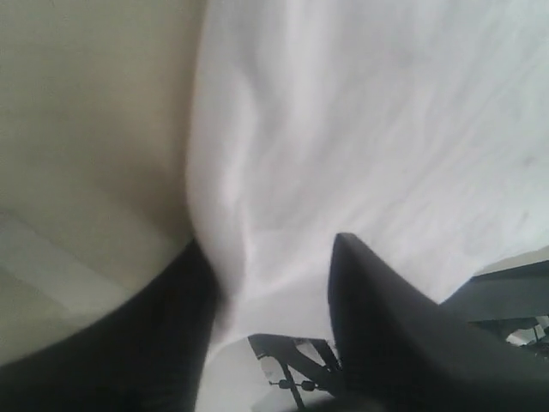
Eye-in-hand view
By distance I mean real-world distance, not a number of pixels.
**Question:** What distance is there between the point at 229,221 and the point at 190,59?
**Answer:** 4.8 centimetres

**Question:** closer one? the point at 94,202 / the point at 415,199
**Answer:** the point at 94,202

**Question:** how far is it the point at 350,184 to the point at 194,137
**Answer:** 5.7 centimetres

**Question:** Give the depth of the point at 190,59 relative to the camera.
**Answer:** 7.3 centimetres

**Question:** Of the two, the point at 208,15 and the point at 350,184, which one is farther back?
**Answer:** the point at 350,184

